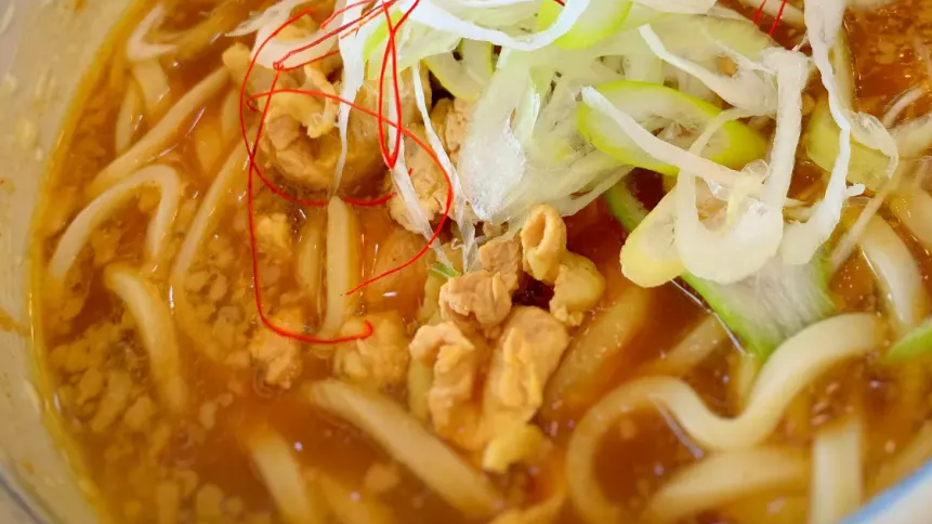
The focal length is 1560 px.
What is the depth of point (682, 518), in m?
0.228
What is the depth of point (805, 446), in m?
0.230
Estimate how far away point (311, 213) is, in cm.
28.0
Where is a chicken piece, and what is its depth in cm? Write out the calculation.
Location: (521, 368)
Endpoints: (493, 441), (543, 310)
Size in pixels = √((543 - 493)² + (441 - 310)²) = 140 px
Real size ≈ 2.2 cm
Depth = focal length · real size / size in pixels = 1560 · 2.2 / 140 = 24.5 cm
